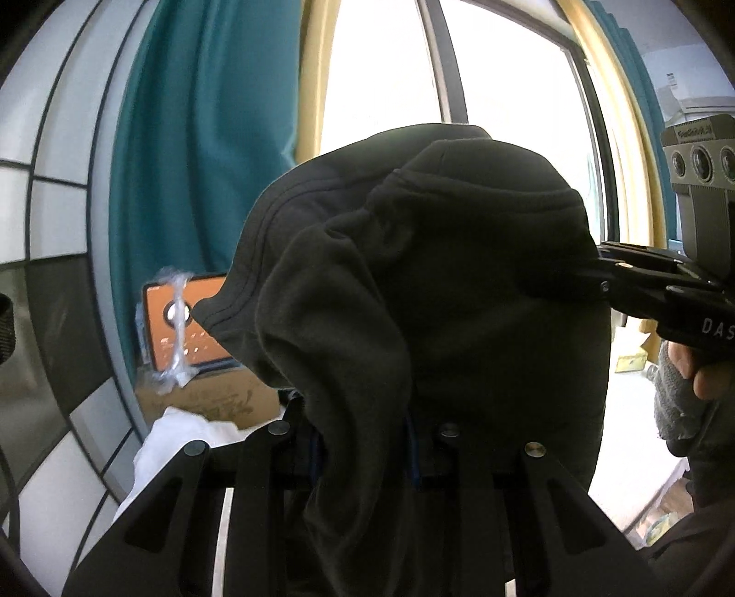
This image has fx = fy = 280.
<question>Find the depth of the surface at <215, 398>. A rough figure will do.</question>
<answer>41 cm</answer>
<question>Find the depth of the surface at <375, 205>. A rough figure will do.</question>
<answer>10 cm</answer>
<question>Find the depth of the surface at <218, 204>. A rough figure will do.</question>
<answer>46 cm</answer>
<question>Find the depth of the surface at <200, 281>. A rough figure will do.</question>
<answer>45 cm</answer>
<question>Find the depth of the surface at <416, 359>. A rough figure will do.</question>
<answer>11 cm</answer>
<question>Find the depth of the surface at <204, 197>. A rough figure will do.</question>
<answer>45 cm</answer>
